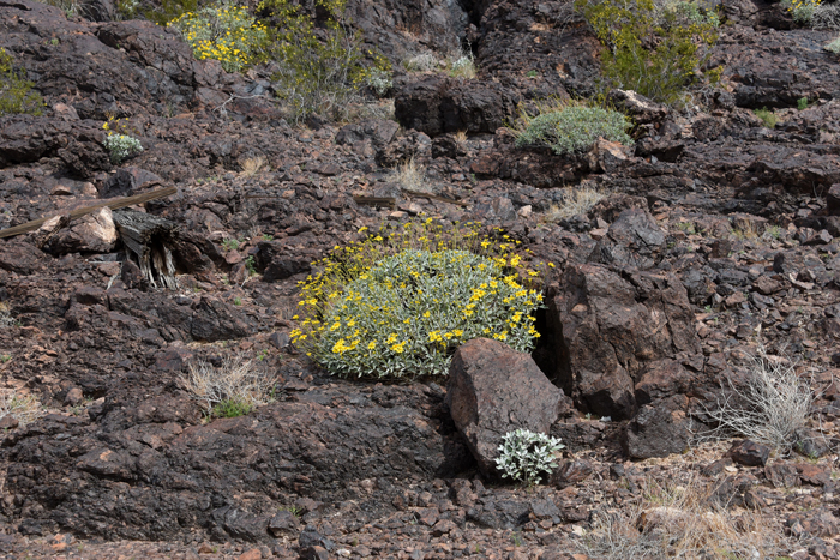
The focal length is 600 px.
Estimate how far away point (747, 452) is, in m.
3.11
